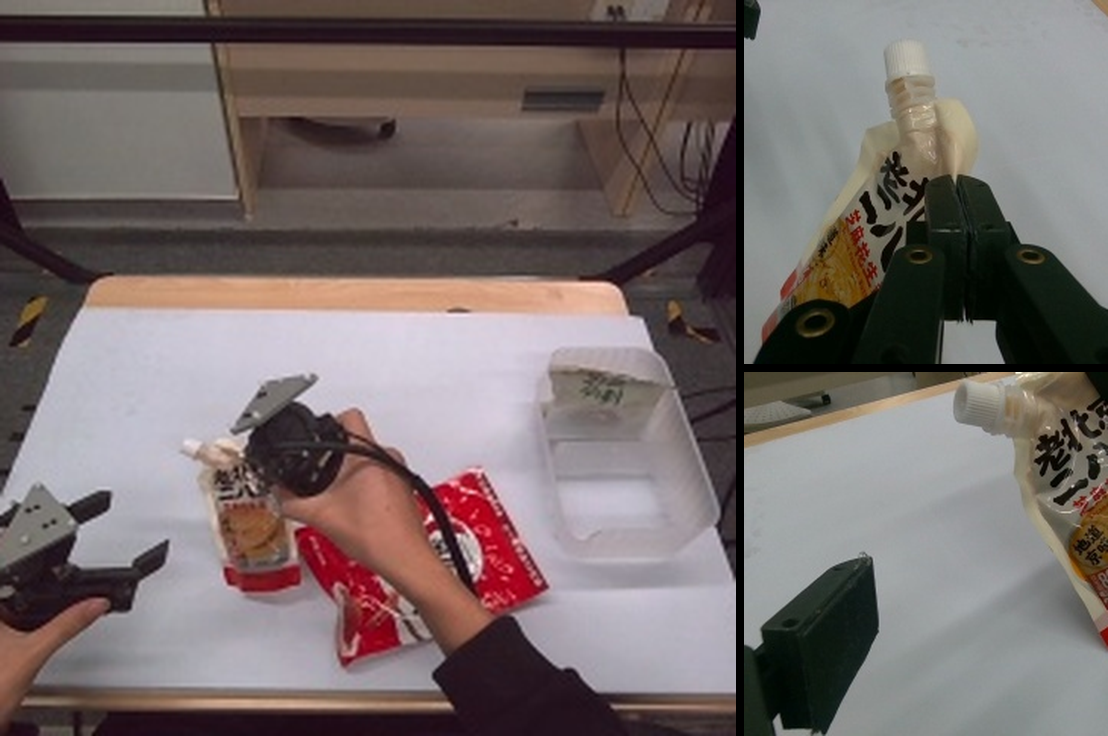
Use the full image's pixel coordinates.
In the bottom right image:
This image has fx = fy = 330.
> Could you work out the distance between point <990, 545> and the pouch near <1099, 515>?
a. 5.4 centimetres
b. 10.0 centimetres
b. 10.0 centimetres
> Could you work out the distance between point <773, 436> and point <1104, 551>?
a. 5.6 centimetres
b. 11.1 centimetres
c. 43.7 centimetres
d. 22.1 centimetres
c. 43.7 centimetres
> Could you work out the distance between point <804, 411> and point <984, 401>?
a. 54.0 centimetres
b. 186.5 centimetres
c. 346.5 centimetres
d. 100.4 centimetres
b. 186.5 centimetres
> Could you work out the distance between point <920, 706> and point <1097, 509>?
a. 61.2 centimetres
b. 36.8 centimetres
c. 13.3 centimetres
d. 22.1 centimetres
c. 13.3 centimetres
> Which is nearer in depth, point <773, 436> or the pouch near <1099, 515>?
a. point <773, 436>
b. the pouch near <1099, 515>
b. the pouch near <1099, 515>
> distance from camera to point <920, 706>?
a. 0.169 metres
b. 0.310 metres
a. 0.169 metres
